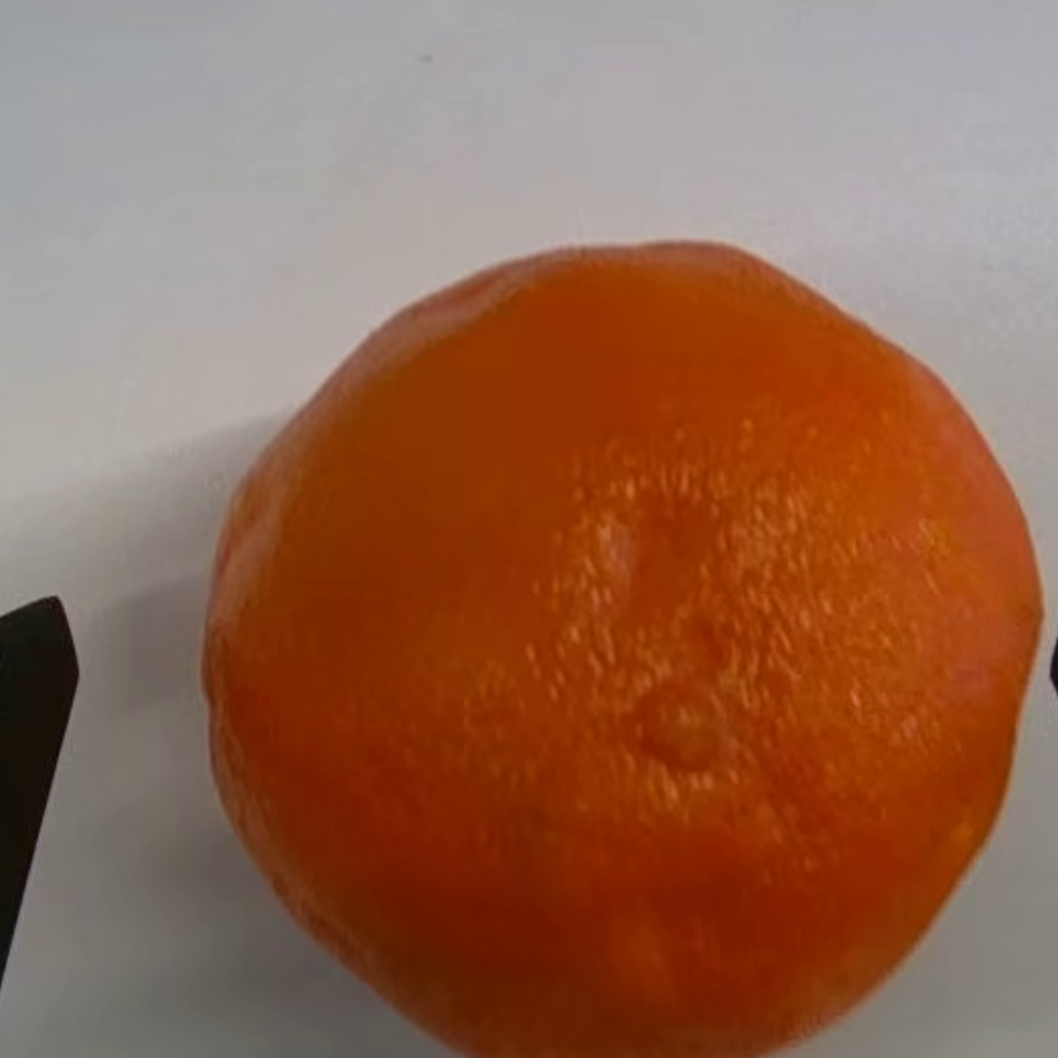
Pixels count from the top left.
grip width for the orange ... 6.2 cm.
depth of the orange ... 8.7 cm.
